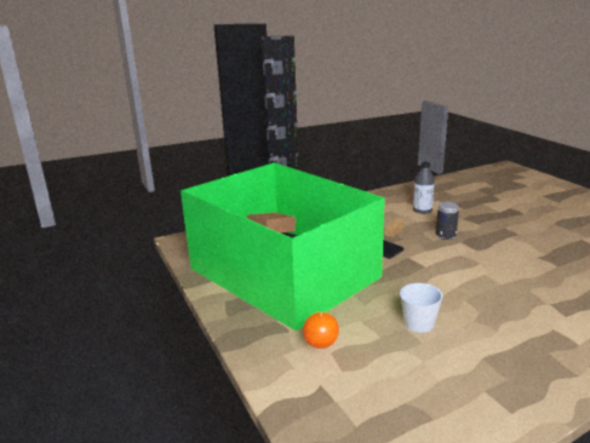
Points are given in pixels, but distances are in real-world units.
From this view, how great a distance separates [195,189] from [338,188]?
14.12 inches

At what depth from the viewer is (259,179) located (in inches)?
56.39

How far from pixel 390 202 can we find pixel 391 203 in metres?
0.011

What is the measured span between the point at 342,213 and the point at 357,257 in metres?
0.168

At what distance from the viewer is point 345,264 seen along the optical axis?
3.783 ft

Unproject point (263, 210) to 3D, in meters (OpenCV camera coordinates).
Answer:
(-0.088, -0.033, 1.475)

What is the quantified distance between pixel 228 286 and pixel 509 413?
0.691 metres

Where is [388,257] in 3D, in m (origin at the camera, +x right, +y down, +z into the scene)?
(0.257, 0.099, 1.358)

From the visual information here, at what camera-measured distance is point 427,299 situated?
3.607 ft

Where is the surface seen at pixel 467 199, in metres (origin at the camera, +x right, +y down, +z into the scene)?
(0.614, -0.079, 1.727)

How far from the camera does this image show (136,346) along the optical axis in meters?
2.541

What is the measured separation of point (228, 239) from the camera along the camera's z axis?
3.875 feet

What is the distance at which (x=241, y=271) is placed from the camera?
1183mm

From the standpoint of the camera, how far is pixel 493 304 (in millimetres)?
1139

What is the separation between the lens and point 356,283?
47.51 inches

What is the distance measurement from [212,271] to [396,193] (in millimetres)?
805

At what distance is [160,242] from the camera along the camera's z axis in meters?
1.514
